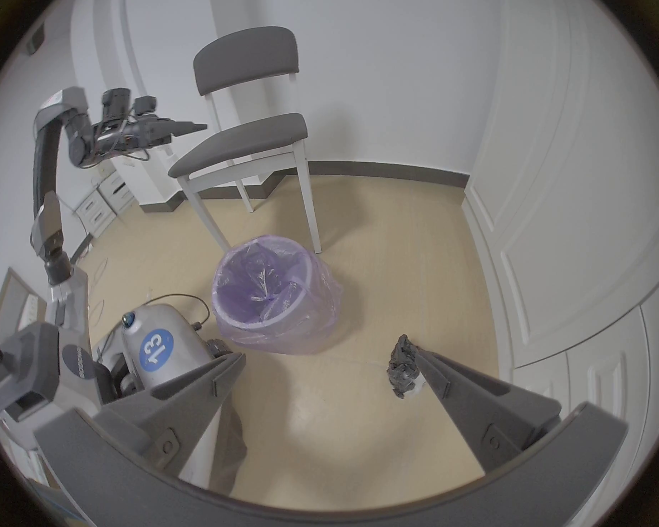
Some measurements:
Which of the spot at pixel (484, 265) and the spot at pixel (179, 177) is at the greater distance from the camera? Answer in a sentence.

That would be the spot at pixel (484, 265).

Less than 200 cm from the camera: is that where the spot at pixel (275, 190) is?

Yep

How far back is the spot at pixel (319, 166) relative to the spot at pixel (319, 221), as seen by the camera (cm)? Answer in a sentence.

The spot at pixel (319, 166) sits 24.0 cm further back.

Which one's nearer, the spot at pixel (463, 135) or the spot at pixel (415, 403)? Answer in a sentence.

It's the spot at pixel (415, 403).

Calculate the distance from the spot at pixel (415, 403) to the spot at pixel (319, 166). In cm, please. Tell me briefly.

Somewhere around 121.7 cm.

